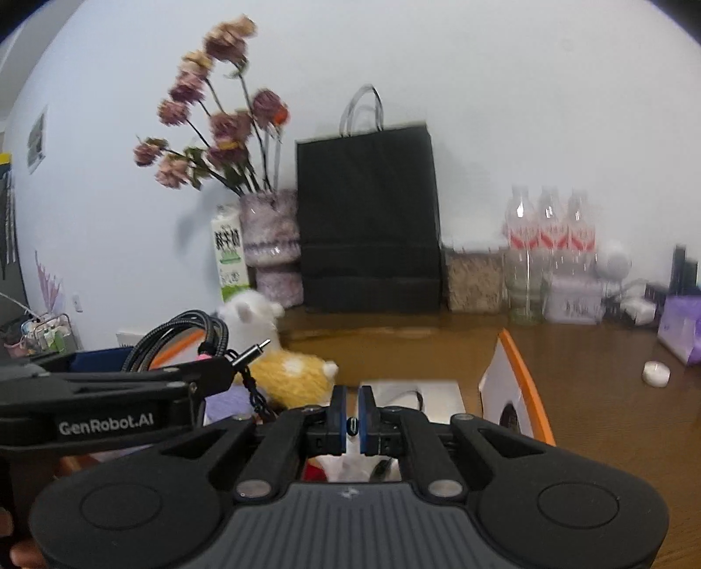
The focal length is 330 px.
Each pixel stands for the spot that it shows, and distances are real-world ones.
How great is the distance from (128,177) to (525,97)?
115.4 cm

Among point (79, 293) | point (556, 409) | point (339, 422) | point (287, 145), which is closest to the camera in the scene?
point (339, 422)

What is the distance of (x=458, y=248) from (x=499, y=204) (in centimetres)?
16.3

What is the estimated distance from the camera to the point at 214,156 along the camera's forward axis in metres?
0.492

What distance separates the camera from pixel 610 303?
0.461 metres

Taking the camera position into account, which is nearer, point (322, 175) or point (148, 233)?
point (322, 175)

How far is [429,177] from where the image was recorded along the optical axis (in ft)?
1.580

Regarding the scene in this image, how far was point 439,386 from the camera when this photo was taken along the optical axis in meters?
0.262

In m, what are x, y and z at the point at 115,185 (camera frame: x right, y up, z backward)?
(-0.842, 0.465, -0.868)

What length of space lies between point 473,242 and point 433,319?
0.145 m

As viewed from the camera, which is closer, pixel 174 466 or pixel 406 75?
pixel 174 466

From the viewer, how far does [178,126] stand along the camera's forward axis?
0.713 metres

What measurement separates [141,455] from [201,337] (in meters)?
0.316

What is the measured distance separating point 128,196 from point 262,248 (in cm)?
68.7

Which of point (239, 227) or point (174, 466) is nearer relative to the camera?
point (174, 466)

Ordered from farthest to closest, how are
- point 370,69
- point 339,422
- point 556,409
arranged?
1. point 370,69
2. point 556,409
3. point 339,422

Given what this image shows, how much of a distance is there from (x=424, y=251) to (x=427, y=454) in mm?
488

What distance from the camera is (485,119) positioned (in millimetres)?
505

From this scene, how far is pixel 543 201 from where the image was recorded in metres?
0.512

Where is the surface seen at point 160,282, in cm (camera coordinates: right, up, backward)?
(-61.6, 11.0, -92.4)

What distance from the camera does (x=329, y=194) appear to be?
0.554 meters

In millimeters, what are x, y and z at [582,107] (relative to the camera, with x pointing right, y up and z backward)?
(457, 414, -421)

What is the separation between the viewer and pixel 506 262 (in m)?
0.500
